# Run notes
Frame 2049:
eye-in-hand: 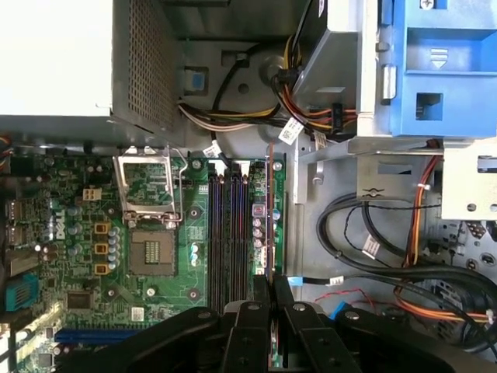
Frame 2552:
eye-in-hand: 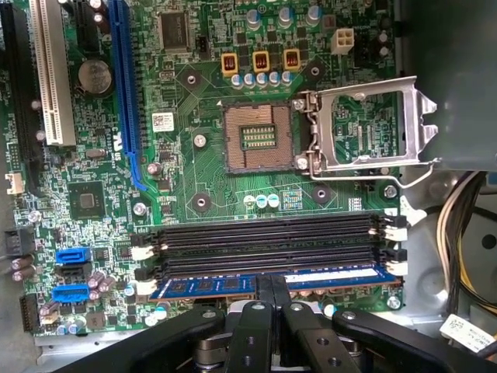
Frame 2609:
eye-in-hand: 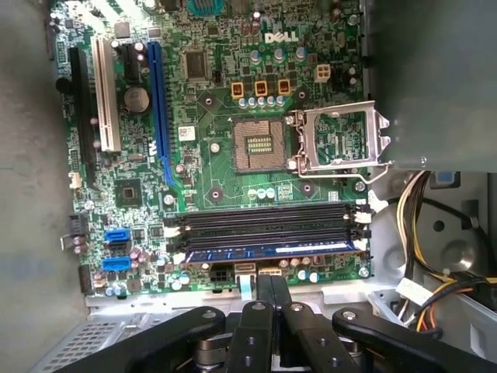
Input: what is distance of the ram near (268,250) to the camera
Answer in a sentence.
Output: It's 239 mm away.
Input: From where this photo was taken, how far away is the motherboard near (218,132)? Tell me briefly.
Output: 250 mm, roughly.
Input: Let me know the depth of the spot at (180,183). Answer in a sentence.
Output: I'd estimate 253 mm.
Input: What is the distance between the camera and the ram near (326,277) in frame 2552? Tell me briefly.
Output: Roughly 174 mm.
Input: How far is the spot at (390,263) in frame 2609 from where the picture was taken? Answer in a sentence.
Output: I'd estimate 268 mm.
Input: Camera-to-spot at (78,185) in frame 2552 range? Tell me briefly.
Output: Roughly 191 mm from the viewpoint.
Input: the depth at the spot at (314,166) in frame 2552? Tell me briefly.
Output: 187 mm from the camera.
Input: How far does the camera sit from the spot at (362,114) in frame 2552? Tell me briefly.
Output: Maybe 189 mm.
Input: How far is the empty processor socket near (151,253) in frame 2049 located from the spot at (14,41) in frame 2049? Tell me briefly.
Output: Just about 191 mm.
